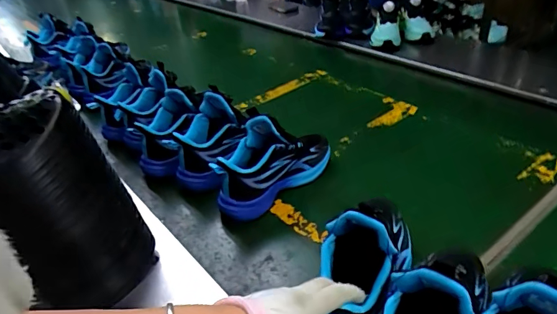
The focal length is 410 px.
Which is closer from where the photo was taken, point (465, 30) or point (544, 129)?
point (544, 129)

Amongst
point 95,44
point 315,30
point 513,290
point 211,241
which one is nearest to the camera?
point 513,290

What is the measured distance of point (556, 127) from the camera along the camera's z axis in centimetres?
91.5

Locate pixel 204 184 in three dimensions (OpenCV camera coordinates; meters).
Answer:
(-0.132, 0.048, 0.732)

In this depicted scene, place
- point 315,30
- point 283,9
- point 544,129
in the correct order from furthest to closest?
point 283,9, point 315,30, point 544,129

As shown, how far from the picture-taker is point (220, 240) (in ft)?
2.127

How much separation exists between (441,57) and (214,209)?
1.433 m

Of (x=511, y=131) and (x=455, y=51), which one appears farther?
(x=455, y=51)

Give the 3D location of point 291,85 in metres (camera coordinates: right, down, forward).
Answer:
(0.034, -0.192, 1.121)

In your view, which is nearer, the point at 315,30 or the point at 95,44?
the point at 95,44

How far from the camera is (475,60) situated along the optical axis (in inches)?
65.31

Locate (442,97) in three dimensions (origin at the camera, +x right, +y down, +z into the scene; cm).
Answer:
(45.0, -16.3, 115.3)

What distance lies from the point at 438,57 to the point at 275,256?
1.466m

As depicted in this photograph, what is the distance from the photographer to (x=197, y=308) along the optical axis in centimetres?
35.4

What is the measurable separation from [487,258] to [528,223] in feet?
0.339

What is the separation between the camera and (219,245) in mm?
638

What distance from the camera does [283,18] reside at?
1.673m

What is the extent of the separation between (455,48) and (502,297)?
1.581 m

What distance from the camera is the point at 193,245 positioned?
0.647 meters

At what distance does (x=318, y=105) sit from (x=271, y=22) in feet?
2.317

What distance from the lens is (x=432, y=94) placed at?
116.5 cm

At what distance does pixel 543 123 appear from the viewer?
92.9 centimetres

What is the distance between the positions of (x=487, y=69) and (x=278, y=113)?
1.061 metres
